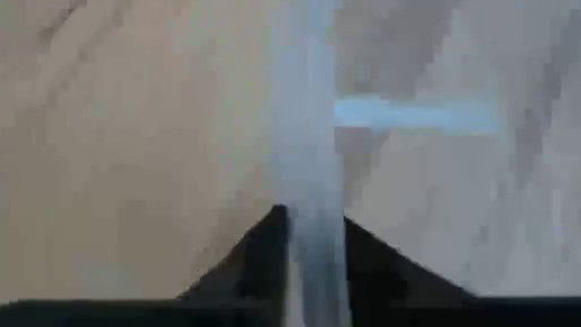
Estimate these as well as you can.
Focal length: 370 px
Find the depth of point column 505, row 278. Answer in cm.
I'd say 19.5 cm.
Which of point column 259, row 10 or point column 532, row 5 is the shorter distance from the camera?
Point column 259, row 10 is the nearer one.
closer one? point column 60, row 128 / point column 310, row 134
Point column 60, row 128 is nearer.
Roughly how far is point column 310, row 134 from point column 60, row 128 in the actual scene? Answer in cm.
Roughly 9.5 cm in a straight line.
Camera distance of point column 440, row 129? Answer in cm.
The depth is 18.6 cm.
Depth estimate for point column 518, row 151, please. Answer in cm.
Depth: 20.8 cm.
